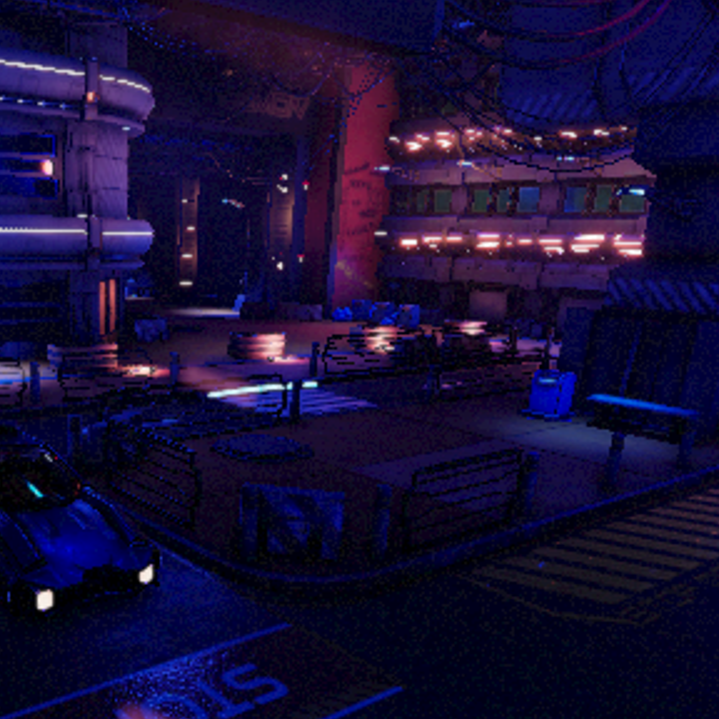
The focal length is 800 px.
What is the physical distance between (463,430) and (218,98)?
2692 cm

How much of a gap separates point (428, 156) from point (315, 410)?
89.0ft

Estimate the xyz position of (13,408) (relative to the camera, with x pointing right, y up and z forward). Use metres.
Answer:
(-8.71, -1.15, 19.19)

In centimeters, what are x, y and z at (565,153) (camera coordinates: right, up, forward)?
(315, 313, 1504)

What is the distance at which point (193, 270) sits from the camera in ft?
173

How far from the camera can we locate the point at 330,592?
1037 cm

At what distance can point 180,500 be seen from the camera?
43.1ft

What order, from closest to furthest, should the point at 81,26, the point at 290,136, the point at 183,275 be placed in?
the point at 81,26, the point at 290,136, the point at 183,275

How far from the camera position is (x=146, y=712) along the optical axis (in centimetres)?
711

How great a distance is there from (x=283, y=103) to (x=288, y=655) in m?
39.2

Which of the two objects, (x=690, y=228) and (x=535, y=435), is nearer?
(x=535, y=435)

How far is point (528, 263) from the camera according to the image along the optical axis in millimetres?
42592

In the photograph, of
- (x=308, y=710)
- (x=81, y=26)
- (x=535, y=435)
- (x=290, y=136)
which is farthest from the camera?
(x=290, y=136)

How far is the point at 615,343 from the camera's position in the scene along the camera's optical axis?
22.7 meters

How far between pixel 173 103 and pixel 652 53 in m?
23.8

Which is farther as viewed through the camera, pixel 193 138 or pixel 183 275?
pixel 183 275

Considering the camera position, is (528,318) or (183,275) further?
(183,275)

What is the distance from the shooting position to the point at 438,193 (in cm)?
4654

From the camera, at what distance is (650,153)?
74.2 feet

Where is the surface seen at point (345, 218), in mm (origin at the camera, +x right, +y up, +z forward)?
(-1137, 7096, 46060)

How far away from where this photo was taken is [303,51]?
34408 mm

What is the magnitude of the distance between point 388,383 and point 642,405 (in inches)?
350

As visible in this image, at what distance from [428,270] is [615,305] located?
23429mm
